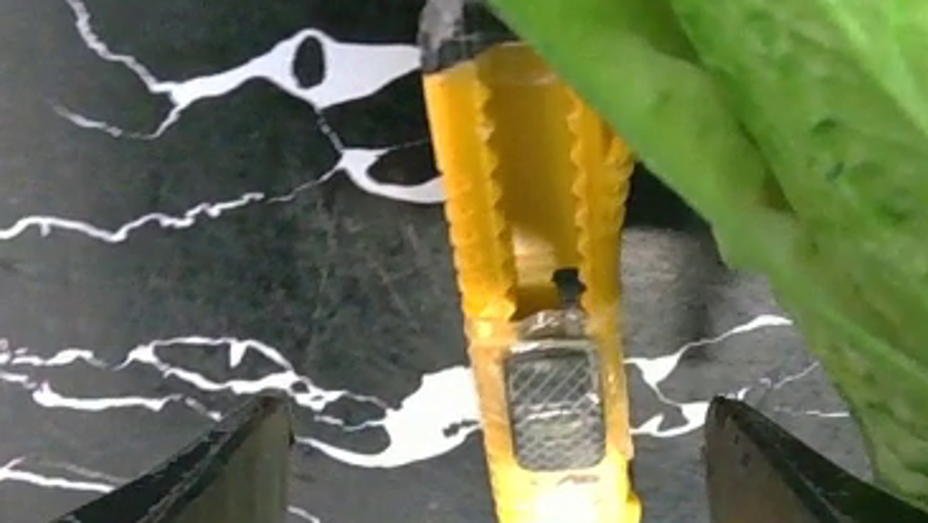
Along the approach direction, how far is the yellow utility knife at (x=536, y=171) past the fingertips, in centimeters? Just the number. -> 1.2
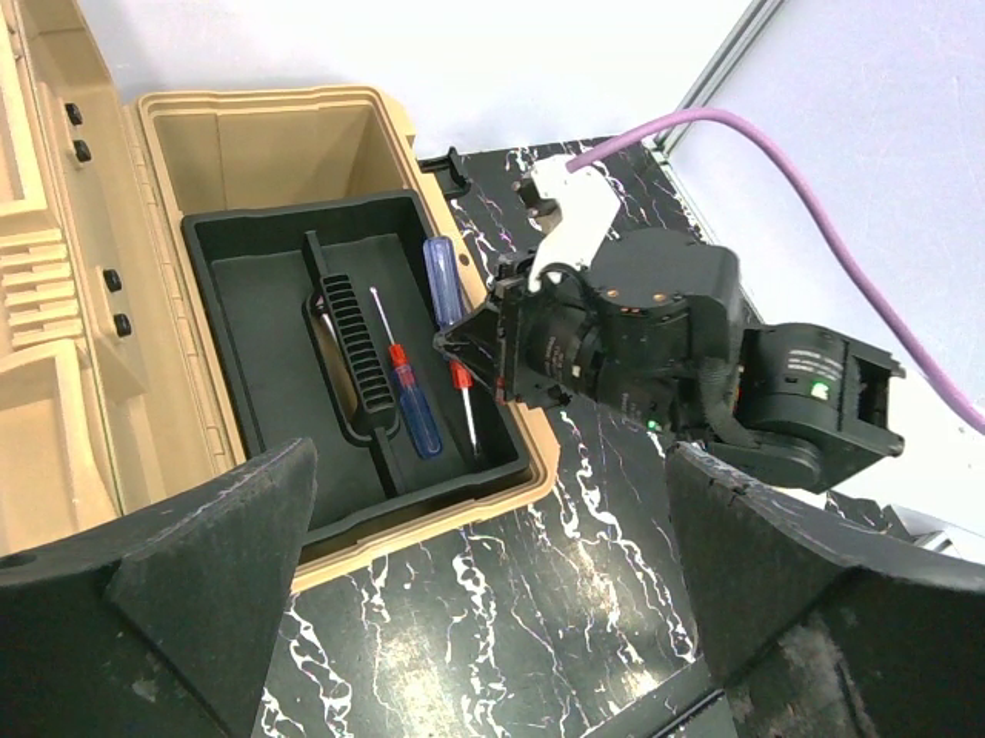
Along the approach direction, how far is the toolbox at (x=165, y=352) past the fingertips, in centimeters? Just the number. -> 19.5
